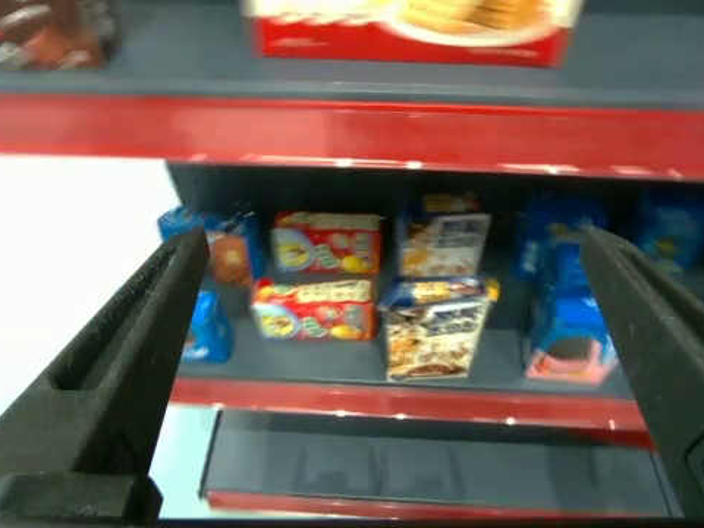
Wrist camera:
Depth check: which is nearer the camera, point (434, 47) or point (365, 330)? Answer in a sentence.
Point (434, 47) sits closer.
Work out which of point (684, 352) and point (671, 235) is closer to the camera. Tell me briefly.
Going with point (684, 352).
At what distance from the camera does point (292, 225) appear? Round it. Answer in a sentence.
The camera is 0.64 meters from point (292, 225).
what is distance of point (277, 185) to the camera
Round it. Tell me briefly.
Approximately 0.69 meters.
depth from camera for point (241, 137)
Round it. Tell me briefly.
Roughly 0.26 meters from the viewpoint.
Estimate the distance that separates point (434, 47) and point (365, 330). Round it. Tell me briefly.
About 0.38 meters apart.
